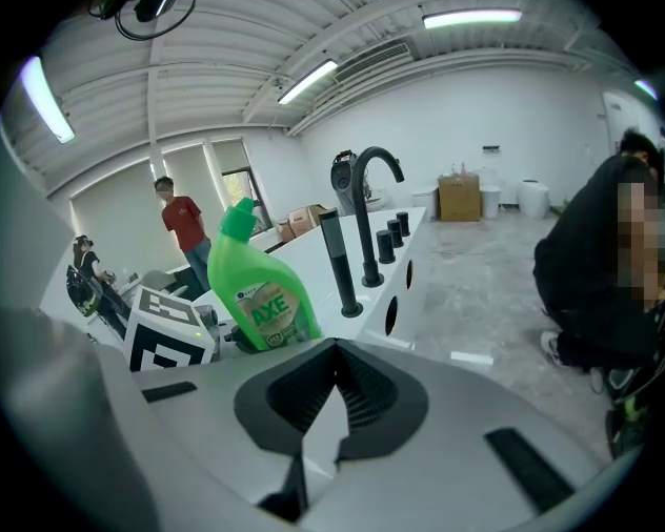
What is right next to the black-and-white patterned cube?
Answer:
A green bottle
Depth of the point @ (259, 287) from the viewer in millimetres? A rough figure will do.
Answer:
In this image, the depth of the point @ (259, 287) is roughly 137 millimeters.
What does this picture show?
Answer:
A wide-angle view of a white room with a green AXE bottle by a white tub with black fixtures, and several people around.
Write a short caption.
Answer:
A gripper reaches toward a green bottle beside a white tub.
